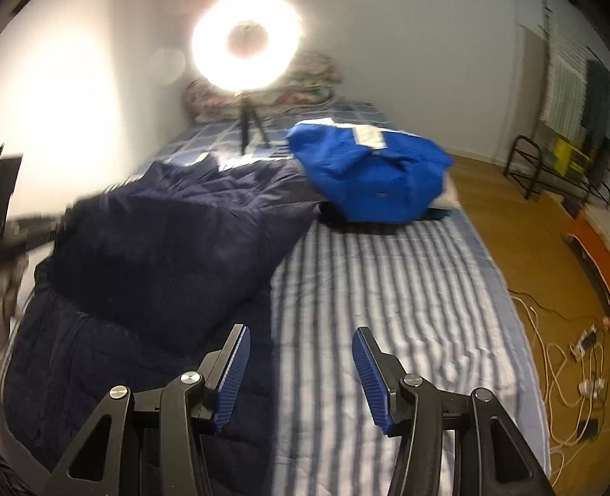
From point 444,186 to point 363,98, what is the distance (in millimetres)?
1409

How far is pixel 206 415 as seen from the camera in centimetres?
5.9

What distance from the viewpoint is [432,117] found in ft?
4.858

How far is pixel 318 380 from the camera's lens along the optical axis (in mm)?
237

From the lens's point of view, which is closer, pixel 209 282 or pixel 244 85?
pixel 209 282

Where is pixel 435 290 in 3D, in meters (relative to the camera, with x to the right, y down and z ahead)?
(0.184, 0.057, 0.322)

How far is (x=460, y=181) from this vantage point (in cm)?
129.4

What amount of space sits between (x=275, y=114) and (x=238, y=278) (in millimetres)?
953

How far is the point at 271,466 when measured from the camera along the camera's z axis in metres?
0.167

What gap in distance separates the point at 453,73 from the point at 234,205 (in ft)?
5.906

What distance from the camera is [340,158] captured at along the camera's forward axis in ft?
1.321

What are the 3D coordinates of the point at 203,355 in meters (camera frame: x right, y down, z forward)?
(-0.111, 0.117, 0.243)

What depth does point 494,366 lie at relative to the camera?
0.219 meters

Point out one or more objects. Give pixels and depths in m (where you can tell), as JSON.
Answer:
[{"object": "bright blue garment", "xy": [370, 180], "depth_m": 0.383}, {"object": "striped bed", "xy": [399, 290], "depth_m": 0.323}, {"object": "glaring ring light", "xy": [247, 40]}]

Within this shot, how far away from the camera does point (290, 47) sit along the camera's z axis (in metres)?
0.534

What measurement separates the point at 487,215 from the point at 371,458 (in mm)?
1288

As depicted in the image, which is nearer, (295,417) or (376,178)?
(295,417)

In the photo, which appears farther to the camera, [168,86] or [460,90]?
[460,90]
